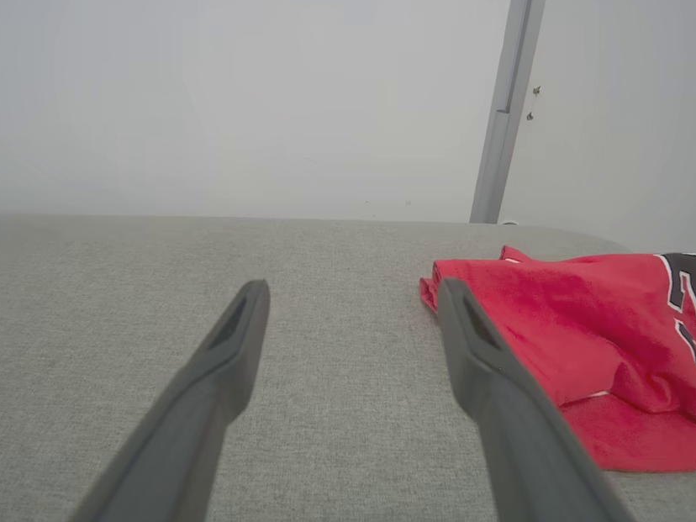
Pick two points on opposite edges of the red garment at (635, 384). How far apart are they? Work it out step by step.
Real size ~ 13.5 cm
Endpoints: (632, 470), (640, 254)
Size in pixels = sqrt((640 - 632)**2 + (470 - 254)**2) = 216 px
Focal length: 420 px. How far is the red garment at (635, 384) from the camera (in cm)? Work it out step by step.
Distance from the camera = focal length * real size / size in pixels = 420 * 13.5 / 216 = 26.2 cm
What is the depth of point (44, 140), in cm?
61.2
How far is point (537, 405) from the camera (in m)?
0.069
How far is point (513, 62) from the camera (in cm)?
60.8
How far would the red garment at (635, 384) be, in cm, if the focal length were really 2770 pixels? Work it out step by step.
Distance from the camera = focal length * real size / size in pixels = 2770 * 13.5 / 216 = 173.1 cm
